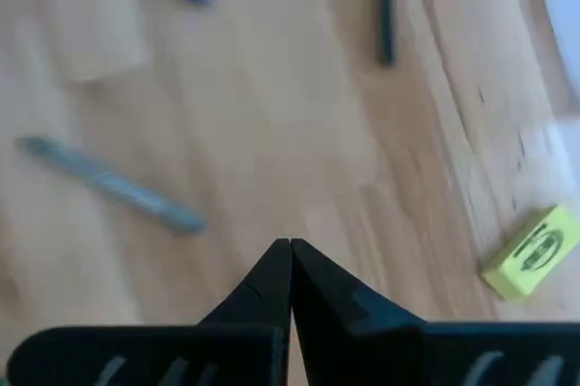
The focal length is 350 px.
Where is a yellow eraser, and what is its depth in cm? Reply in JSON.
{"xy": [535, 252], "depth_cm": 16.5}
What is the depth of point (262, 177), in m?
0.161
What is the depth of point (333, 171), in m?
0.163
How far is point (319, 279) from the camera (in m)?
0.077
